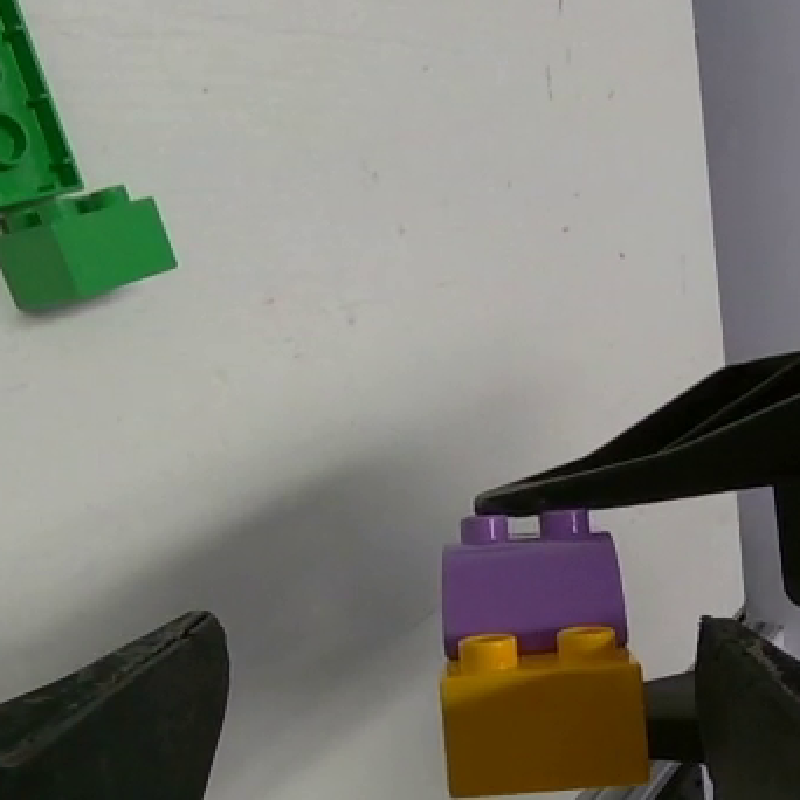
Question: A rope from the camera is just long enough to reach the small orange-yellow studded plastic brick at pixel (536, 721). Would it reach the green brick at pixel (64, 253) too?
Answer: No

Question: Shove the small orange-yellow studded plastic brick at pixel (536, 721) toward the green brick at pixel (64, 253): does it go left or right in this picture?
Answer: Left

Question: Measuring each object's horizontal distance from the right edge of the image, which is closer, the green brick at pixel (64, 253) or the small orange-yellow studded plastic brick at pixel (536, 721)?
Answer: The small orange-yellow studded plastic brick

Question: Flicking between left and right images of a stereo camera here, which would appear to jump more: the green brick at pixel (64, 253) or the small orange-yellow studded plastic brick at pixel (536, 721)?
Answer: The small orange-yellow studded plastic brick

